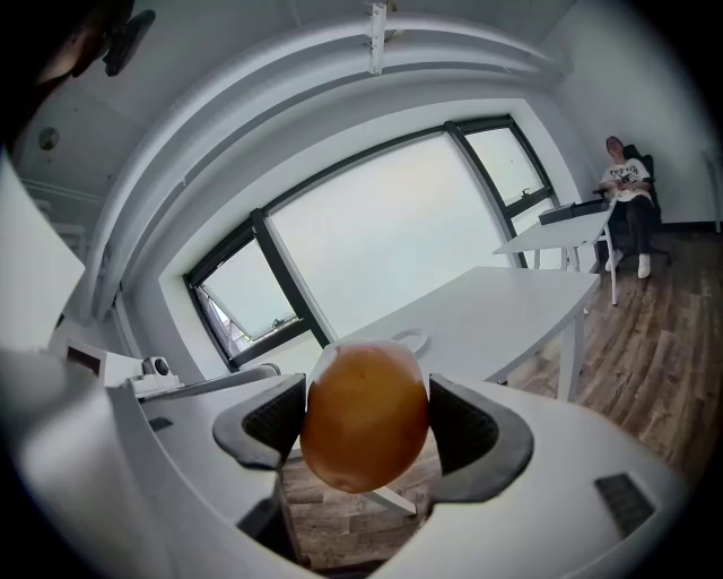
Prompt: How far from the camera would you say pixel (476, 297) is in centimeters? Return JSON.
Response: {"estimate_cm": 50.7}

Prompt: Camera distance of pixel (401, 299) in centimeters? Return JSON.
Response: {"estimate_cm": 119.0}

Prompt: distance camera pixel (304, 296)
Use centimeters. Return JSON.
Response: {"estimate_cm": 108.8}

Prompt: Quick one: depth of pixel (211, 264) in centimeters? Return JSON.
Response: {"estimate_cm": 107.8}

Prompt: Pixel (493, 346) or pixel (451, 149), farther from camera? Return JSON.
Response: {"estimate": "pixel (451, 149)"}

